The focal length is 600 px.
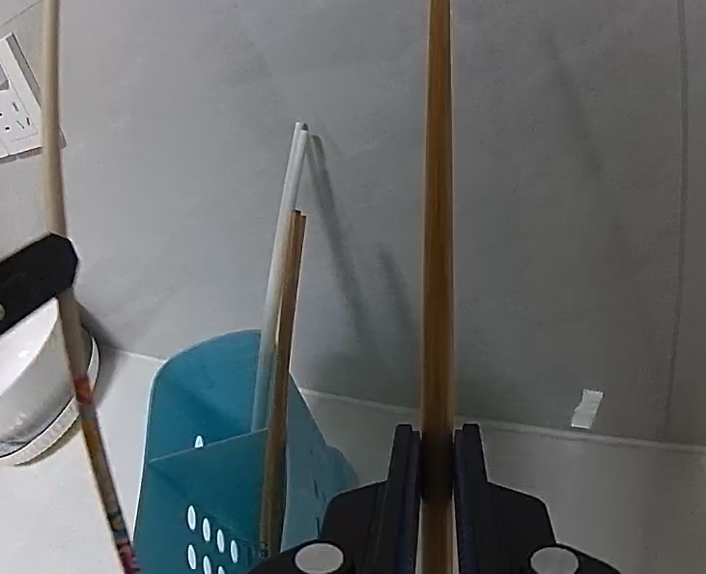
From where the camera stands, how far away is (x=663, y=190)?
21.9 centimetres

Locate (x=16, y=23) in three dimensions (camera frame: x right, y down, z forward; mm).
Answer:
(-229, -171, 322)

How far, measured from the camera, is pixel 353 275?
343 mm

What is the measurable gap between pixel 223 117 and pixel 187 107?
2.5 centimetres

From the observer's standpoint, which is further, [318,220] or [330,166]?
[318,220]

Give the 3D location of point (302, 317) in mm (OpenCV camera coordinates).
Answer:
(-34, 20, 396)

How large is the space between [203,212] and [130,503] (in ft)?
0.81

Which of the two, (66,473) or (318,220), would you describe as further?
(66,473)

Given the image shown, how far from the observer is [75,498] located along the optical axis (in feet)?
1.51

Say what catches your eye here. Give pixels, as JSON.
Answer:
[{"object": "utensil holder", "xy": [225, 432]}]

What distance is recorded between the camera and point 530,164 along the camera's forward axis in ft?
0.79

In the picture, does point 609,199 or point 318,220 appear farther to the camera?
point 318,220

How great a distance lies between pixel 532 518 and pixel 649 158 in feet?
0.58

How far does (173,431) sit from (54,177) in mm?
175

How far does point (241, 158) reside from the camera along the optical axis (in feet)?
1.04

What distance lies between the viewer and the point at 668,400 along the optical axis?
0.983 feet

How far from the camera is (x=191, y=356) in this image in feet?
1.11

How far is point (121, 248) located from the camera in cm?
44.5
